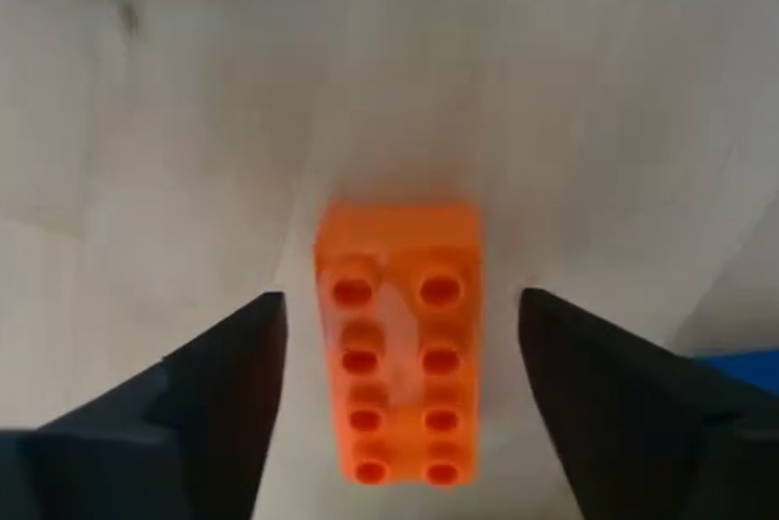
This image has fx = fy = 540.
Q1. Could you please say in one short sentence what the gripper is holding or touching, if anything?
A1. The gripper is not holding or touching anything.

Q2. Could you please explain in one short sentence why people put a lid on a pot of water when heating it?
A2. A lid keeps the heat in so the water boils faster.

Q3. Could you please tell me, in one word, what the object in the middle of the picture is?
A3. Brick

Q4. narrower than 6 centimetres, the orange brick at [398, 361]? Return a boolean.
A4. true

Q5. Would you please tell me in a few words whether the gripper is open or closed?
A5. It is open.

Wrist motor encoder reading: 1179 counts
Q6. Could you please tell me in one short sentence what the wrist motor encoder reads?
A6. The wrist motor encoder reads 1179 counts.

